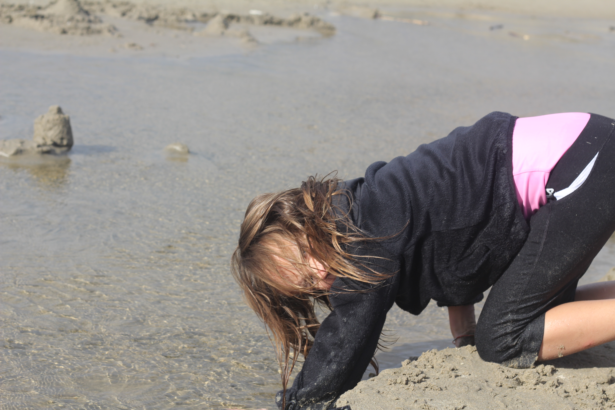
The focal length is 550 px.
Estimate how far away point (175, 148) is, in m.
4.051
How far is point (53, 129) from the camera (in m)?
3.924
